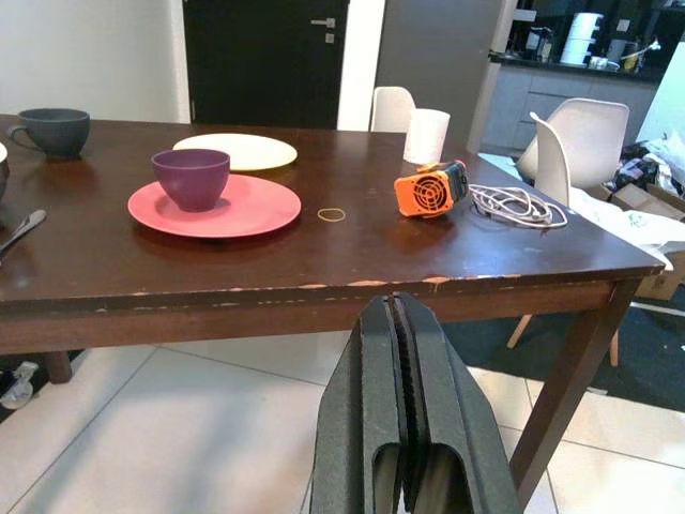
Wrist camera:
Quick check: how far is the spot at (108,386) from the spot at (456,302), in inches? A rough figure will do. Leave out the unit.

41

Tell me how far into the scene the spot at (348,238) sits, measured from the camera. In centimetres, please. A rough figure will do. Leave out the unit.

54

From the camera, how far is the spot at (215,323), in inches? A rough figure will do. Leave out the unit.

18

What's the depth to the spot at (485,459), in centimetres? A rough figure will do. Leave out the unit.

7

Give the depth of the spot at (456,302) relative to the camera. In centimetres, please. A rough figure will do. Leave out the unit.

51

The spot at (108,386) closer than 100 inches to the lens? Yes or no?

Yes.

